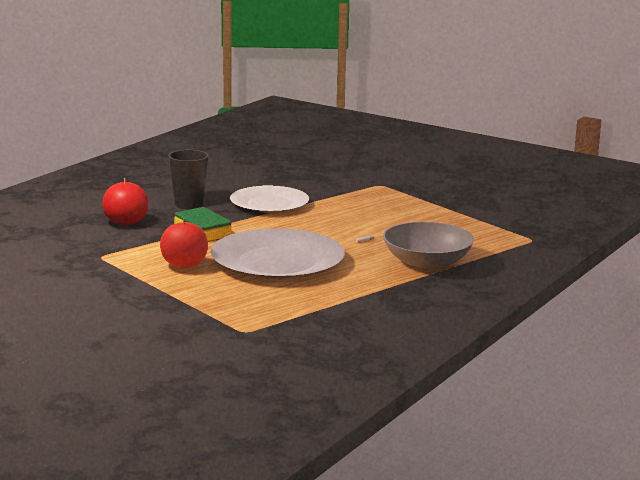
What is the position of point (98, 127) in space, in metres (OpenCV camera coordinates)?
(-0.797, -0.405, 5.048)

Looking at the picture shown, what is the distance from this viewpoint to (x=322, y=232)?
2.482m

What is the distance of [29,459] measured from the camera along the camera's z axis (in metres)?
1.703

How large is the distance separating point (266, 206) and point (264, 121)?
604mm

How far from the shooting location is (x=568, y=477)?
3.352 meters

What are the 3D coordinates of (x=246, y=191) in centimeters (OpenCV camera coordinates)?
(-13.9, -9.2, 265.0)

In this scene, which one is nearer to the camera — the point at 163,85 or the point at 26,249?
the point at 26,249

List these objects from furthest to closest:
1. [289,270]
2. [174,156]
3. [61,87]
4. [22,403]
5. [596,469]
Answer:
[61,87]
[596,469]
[174,156]
[289,270]
[22,403]

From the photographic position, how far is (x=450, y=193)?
2.705 m

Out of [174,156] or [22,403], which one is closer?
[22,403]

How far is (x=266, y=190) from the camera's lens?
2.663m

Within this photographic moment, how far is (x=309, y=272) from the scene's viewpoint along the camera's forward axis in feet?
7.371

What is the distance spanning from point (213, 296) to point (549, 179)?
896 mm

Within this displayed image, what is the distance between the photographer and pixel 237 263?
7.590ft

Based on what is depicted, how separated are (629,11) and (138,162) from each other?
8.621ft

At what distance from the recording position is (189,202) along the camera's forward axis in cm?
257.8

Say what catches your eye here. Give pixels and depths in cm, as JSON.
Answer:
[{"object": "cup", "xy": [188, 177], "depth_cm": 255.5}, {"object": "plate", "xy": [269, 198], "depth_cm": 264.0}]

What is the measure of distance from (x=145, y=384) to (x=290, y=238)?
0.582 meters
